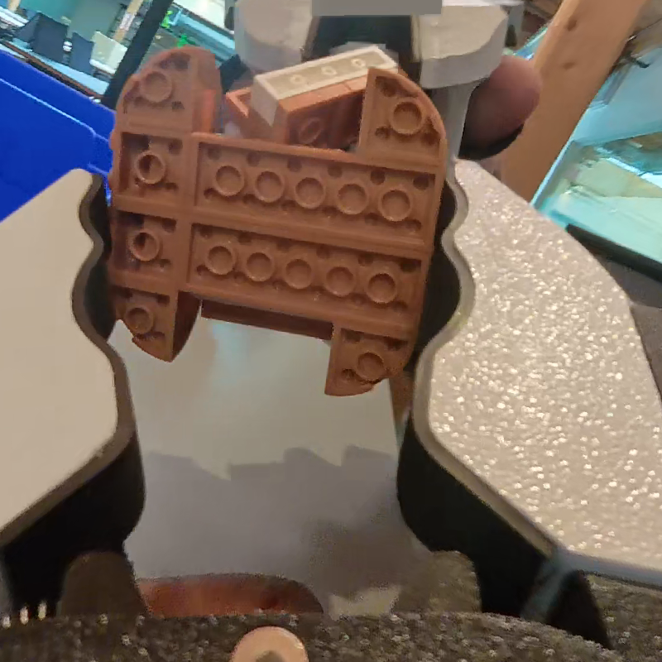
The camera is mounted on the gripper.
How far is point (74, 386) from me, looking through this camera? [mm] That's 78 mm.
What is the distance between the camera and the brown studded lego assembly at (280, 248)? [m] Looks like 0.125 m.
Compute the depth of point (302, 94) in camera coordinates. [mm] Around 123 mm.
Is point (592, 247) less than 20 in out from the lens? No
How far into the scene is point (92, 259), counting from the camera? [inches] 3.8 in from the camera.
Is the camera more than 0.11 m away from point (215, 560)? Yes
